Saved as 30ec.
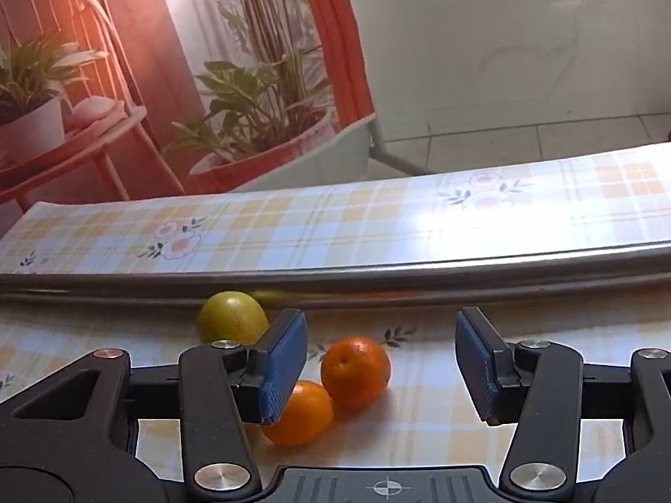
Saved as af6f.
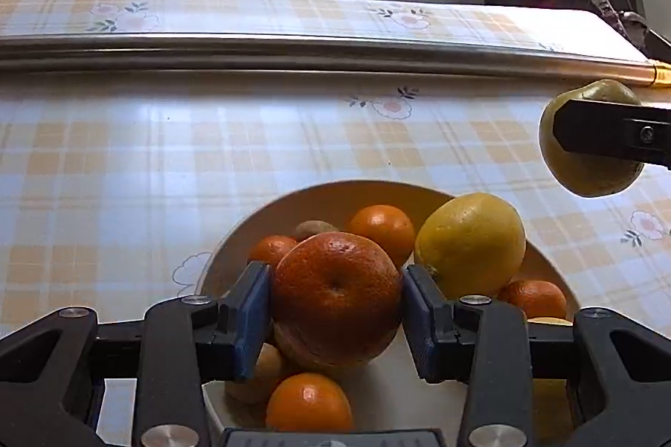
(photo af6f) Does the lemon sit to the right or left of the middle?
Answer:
Right.
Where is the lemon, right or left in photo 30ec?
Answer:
Left.
